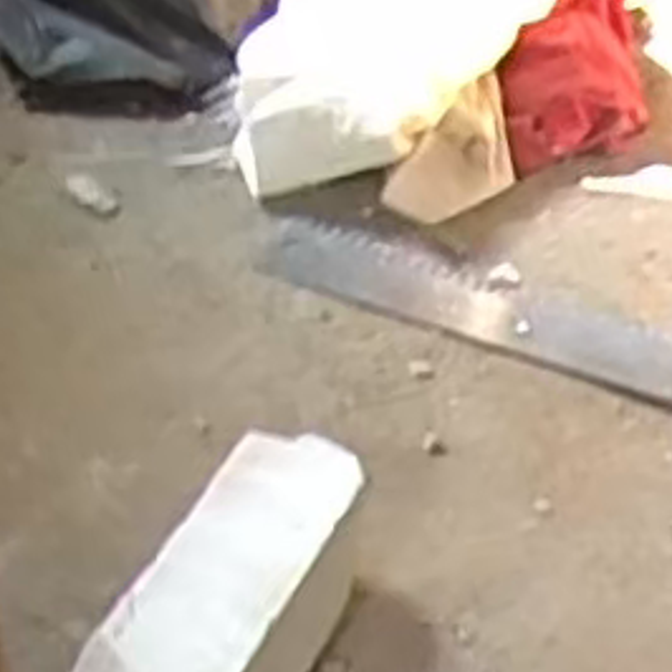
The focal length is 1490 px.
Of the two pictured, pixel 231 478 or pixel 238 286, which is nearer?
pixel 231 478

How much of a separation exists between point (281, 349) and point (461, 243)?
0.176 m

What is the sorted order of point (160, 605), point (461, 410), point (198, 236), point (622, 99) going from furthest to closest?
point (622, 99)
point (198, 236)
point (461, 410)
point (160, 605)

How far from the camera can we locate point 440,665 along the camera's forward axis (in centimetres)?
71.6

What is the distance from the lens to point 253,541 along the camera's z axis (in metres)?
0.695

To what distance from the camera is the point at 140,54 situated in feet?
3.790

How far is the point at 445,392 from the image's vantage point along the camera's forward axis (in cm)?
89.3

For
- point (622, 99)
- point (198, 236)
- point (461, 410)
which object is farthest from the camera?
point (622, 99)

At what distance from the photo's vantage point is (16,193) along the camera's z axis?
1.033 meters

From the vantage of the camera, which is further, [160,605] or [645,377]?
[645,377]

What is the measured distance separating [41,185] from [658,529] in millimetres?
493

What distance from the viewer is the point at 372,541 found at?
777mm

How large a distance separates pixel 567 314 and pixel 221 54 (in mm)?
358

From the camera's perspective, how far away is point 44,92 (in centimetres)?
115.1

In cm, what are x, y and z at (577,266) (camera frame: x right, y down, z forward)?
(16.5, -4.7, 101.5)

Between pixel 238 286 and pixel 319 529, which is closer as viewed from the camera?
pixel 319 529

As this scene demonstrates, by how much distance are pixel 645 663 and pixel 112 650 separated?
27.0 centimetres

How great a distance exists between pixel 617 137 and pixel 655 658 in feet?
1.687

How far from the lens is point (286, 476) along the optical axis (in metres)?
0.724

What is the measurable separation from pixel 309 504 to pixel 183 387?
19.5 centimetres

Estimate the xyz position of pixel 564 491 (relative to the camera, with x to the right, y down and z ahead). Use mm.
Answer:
(130, 88, 834)

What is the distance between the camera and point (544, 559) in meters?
0.789

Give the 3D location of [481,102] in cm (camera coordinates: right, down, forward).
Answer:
(10.4, -16.6, 106.6)
